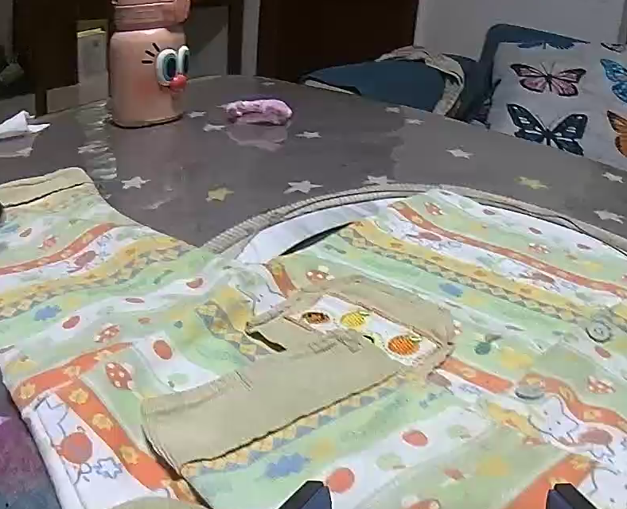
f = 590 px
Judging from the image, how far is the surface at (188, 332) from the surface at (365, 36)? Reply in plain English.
Straight-line distance, the surface at (188, 332) to the surface at (365, 36): 2.52 m.
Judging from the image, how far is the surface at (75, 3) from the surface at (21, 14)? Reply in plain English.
Straight-line distance, the surface at (75, 3) to the surface at (21, 14): 2.37 m.
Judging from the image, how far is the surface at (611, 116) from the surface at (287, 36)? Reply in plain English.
Straight-line distance, the surface at (611, 116) to the surface at (287, 36): 1.79 m.
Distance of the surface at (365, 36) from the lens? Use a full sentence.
From the viewpoint of this photo, the surface at (365, 36) is 2.54 m away.
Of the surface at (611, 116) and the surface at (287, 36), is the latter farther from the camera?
Yes
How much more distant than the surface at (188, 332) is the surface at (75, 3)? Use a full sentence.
From the camera, the surface at (75, 3) is more distant than the surface at (188, 332) by 2.21 m.
